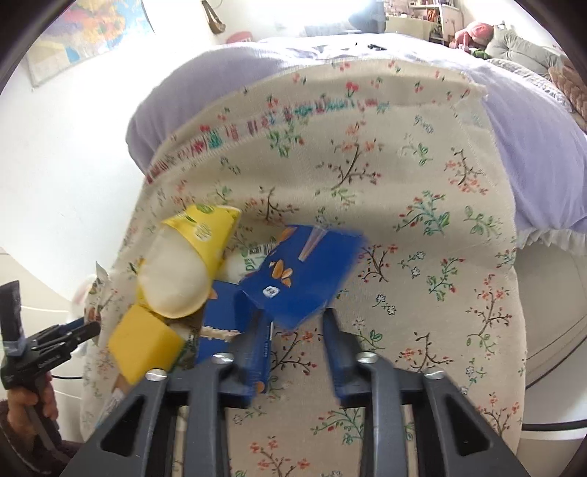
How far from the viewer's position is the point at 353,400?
66 mm

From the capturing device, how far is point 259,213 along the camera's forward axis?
0.687 ft

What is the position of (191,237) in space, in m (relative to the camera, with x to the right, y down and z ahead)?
(-0.082, -0.016, 0.165)

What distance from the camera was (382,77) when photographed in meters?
0.155

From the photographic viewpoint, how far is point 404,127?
0.171 meters

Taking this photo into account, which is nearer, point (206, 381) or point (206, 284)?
point (206, 381)

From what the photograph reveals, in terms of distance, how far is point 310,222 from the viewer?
199mm

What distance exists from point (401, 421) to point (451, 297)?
0.577 ft

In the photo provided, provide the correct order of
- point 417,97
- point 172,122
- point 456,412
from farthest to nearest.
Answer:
point 172,122
point 417,97
point 456,412

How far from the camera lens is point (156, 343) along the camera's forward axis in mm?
134

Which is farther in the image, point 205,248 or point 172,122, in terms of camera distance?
point 172,122

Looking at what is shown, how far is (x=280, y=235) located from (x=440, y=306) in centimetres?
17.6

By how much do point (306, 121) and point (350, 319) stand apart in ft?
0.590

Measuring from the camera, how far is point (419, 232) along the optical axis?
0.170 meters

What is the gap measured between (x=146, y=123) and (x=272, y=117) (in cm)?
19.4

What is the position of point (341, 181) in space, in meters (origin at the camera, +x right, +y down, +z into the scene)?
(0.042, -0.069, 0.193)

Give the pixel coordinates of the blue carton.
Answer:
(305, 272)

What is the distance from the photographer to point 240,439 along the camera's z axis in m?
0.152
